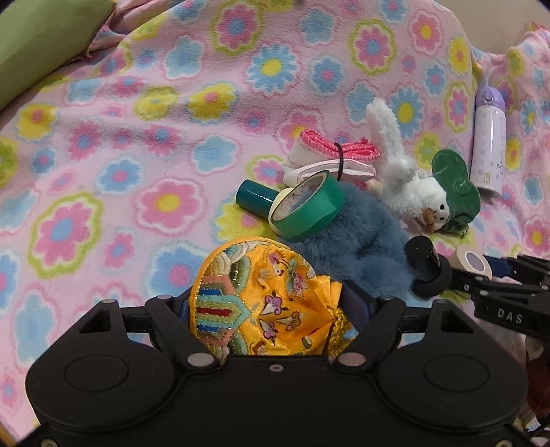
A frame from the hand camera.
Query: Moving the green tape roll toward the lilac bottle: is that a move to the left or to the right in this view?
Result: right
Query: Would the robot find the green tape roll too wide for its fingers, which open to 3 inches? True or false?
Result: False.
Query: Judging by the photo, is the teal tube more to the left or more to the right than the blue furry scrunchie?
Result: left
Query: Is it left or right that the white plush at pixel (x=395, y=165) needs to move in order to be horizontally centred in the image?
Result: left
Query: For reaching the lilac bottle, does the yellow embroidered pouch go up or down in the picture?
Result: up
